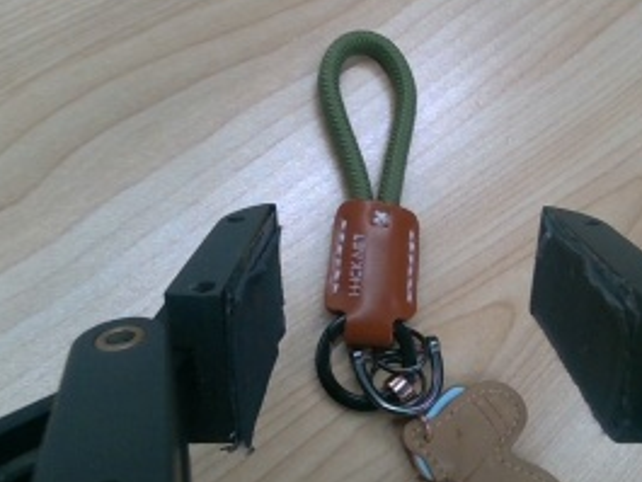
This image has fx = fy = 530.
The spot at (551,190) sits 17.3 cm from the camera.
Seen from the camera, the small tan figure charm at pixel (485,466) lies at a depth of 13.5 cm.
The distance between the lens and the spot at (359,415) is 14.3 cm.
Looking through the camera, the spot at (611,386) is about 7.9 cm away.
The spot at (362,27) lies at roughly 18.7 cm from the camera.
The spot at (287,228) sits 15.9 cm from the camera.
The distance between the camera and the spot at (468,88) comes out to 18.3 cm.
